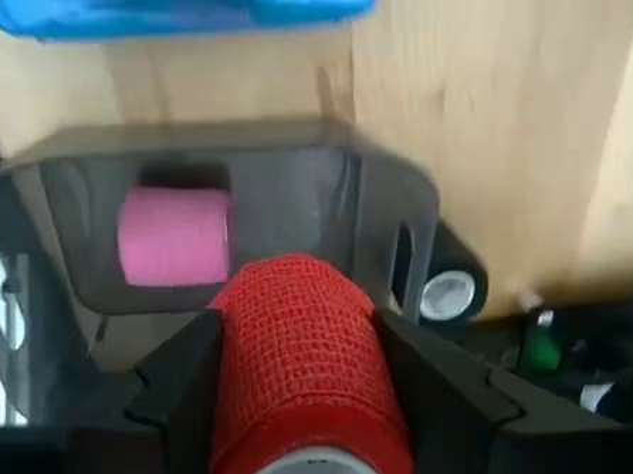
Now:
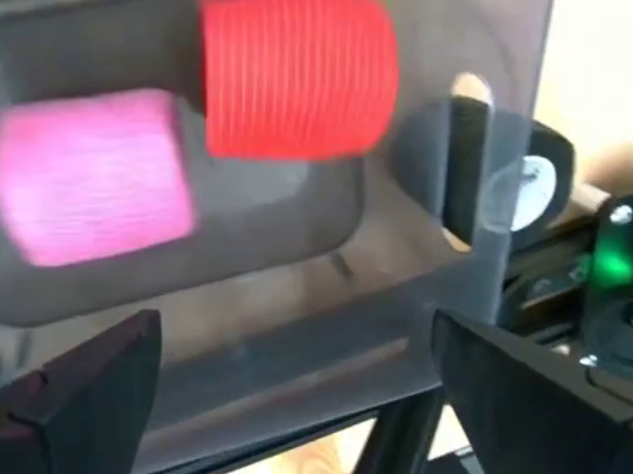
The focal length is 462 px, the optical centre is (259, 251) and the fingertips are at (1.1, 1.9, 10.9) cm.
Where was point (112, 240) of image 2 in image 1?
[176, 277]
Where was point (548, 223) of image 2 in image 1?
[466, 319]
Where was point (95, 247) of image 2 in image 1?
[165, 279]
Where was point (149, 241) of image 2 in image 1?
[197, 281]
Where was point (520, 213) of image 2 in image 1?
[444, 309]
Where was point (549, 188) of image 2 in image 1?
[466, 296]
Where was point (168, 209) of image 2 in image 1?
[213, 265]
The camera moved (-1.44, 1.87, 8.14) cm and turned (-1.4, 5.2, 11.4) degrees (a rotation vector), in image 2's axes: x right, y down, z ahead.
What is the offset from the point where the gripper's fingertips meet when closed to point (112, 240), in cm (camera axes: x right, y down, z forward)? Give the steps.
In image 1: (176, 277)
Lens distortion: small
With the camera's turn undone = (176, 277) rotated by (1.4, -5.2, -11.4) degrees = (138, 287)
Shift in y = 287 - 240 = 47 px
Pixels from centre = 287 - 251 = 36 px
Depth = (focal length · move down - pixels from centre · move ahead) / shift = (462 · 1.87 - 36 · 8.14) / 47 = (863.94 - 293.04) / 47 = 570.9 / 47 = 12.1 cm
Right of the camera = (x - centre x) · depth / focal length = (112 - 259) · 12.1 / 462 = -3.9 cm
Down from the camera = (y - centre y) · depth / focal length = (240 - 251) · 12.1 / 462 = -0.3 cm
Offset = (right, down, depth) - fingertips = (-3.9, -0.3, 12.1) - (1.1, 1.9, 10.9) = (-5.0, -2.2, 1.2) cm
Between the fingers? no
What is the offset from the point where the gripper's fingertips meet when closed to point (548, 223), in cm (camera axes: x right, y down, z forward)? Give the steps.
In image 1: (466, 319)
Lens distortion: small
With the camera's turn undone = (466, 319) rotated by (1.4, -5.2, -11.4) degrees = (425, 269)
Shift in x = 425 - 548 = -123 px
Pixels from centre = 425 - 259 = 166 px
Depth = (focal length · move right - pixels from centre · move ahead) / shift = (462 · (-1.44) - 166 · 8.14) / (-123) = (-665.28 - 1351.24) / (-123) = -2016.52 / (-123) = 16.4 cm
Right of the camera = (x - centre x) · depth / focal length = (548 - 259) · 16.4 / 462 = 10.3 cm
Down from the camera = (y - centre y) · depth / focal length = (223 - 251) · 16.4 / 462 = -1.0 cm
Offset = (right, down, depth) - fingertips = (10.3, -1.0, 16.4) - (1.1, 1.9, 10.9) = (9.2, -2.9, 5.5) cm
Between the fingers? no
